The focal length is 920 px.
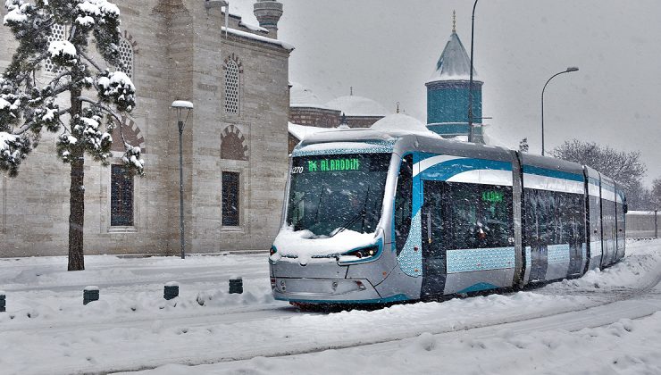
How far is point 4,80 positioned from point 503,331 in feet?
61.8

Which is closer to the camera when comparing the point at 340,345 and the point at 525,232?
the point at 340,345

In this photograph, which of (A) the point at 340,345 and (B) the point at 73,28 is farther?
(B) the point at 73,28

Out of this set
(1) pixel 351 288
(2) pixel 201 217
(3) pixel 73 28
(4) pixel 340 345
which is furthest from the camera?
(2) pixel 201 217

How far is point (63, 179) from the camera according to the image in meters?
33.1

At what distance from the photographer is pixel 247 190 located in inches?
1630

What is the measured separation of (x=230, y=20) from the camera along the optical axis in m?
41.2

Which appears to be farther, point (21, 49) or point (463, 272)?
point (21, 49)

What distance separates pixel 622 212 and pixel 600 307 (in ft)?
56.7

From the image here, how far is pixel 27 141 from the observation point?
25.6m

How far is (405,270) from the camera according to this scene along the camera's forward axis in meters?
14.1

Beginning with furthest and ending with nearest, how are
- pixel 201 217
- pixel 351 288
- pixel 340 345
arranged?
pixel 201 217
pixel 351 288
pixel 340 345

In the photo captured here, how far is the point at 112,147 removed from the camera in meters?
35.2

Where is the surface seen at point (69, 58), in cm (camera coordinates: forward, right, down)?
(2377, -674, -333)

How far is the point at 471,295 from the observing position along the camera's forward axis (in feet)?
58.2

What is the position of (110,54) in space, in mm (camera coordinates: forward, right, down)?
(25203, -6028, -3656)

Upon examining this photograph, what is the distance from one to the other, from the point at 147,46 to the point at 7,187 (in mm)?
8731

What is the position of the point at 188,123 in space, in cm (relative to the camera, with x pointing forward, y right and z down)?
(3731, -574, -259)

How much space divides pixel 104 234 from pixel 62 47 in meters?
12.4

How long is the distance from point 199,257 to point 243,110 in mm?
8904

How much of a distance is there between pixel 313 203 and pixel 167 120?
24442 millimetres

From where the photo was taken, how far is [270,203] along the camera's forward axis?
42469mm

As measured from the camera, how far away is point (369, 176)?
14.2m
